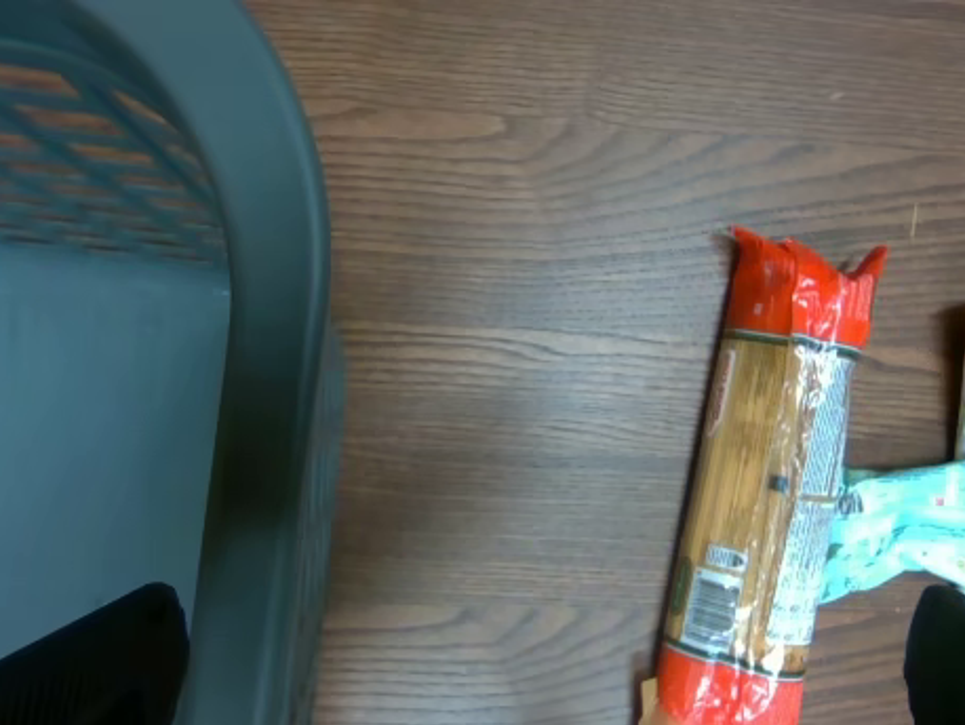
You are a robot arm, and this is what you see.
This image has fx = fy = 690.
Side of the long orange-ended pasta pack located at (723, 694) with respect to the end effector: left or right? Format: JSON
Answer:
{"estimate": "right"}
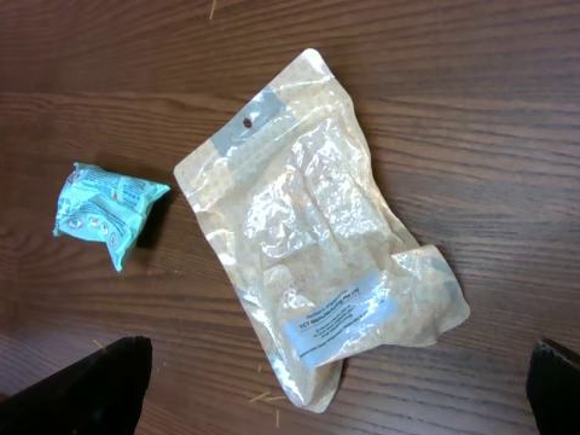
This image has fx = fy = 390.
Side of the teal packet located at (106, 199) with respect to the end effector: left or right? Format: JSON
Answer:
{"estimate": "left"}
